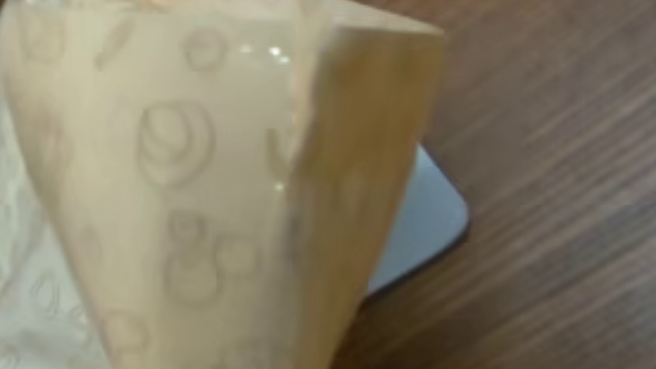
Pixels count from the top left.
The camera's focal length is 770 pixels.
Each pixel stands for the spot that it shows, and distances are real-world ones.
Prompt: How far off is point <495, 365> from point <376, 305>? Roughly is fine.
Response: Somewhere around 4 cm.

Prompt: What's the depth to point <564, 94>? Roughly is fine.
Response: Roughly 25 cm from the viewpoint.

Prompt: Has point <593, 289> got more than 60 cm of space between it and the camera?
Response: no

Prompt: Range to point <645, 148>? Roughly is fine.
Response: Close to 24 cm.

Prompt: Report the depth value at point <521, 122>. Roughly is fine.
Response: About 25 cm from the camera.

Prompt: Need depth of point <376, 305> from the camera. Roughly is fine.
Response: Close to 26 cm.

